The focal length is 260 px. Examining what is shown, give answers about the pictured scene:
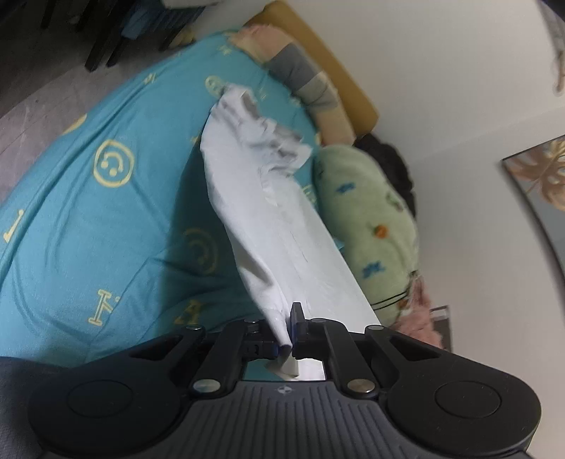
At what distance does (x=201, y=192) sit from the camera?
1.530ft

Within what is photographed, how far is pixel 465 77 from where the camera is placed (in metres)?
0.942

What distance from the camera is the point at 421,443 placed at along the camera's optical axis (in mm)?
37

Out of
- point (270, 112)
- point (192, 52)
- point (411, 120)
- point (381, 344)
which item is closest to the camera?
point (381, 344)

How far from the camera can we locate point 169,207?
40.5 cm

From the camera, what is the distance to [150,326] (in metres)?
0.326

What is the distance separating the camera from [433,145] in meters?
1.312

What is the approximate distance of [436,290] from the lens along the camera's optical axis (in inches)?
38.50

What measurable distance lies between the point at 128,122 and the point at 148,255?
246 millimetres

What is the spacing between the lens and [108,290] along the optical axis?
292 mm

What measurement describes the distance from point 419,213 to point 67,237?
4.527 ft

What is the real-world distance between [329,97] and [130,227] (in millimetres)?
919

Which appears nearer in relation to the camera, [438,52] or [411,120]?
[438,52]

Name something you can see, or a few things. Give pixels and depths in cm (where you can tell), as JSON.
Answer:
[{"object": "teal bedsheet", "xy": [88, 219], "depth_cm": 29.0}, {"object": "green patterned pillow", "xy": [367, 212], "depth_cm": 72.2}, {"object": "white garment", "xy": [268, 212]}, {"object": "wooden headboard", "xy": [339, 74], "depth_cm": 108.8}, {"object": "striped cushion", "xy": [307, 81], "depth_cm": 86.8}, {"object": "pink fluffy blanket", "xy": [420, 318], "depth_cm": 69.5}]

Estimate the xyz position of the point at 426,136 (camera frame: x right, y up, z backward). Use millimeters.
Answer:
(812, 642, -1286)

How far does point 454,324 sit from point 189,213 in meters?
0.990

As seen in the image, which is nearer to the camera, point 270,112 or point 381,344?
point 381,344

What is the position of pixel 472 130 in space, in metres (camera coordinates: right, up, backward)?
(1.086, 0.678, -1.149)
